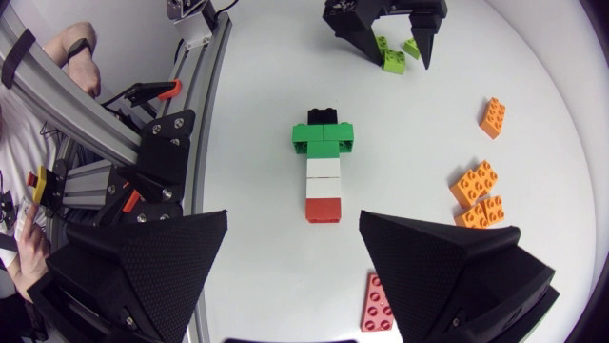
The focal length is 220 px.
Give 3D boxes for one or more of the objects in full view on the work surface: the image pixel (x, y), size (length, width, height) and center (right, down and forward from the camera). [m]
- orange toy brick: [466, 191]; [0.037, 0.033, 0.023]; [0.186, 0.022, 0.197] m
- red toy brick: [318, 210]; [0.031, 0.021, 0.032]; [0.018, 0.040, 0.206] m
- stacked toy brick figure: [324, 139]; [0.116, 0.061, 0.032]; [0.015, -0.006, 0.223] m

